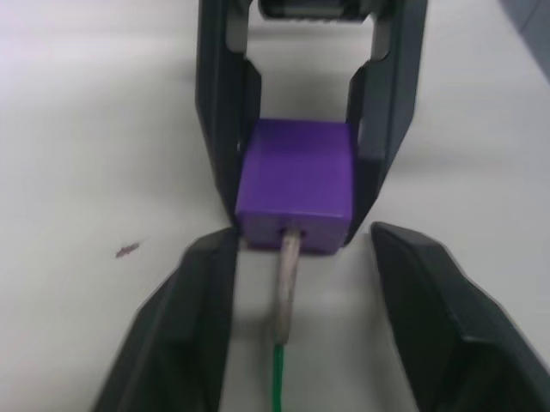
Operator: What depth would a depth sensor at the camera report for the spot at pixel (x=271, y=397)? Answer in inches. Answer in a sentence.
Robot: That's 3.2 inches.
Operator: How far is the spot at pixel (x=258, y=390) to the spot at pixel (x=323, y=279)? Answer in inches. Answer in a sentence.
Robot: That's roughly 1.3 inches.
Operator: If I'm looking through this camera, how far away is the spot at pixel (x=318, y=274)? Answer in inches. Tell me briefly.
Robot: Roughly 3.9 inches from the viewpoint.
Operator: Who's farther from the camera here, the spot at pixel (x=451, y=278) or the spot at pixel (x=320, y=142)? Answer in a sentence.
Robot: The spot at pixel (x=320, y=142) is the more distant one.
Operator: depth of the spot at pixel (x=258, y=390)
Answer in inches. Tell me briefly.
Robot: Close to 3.2 inches.
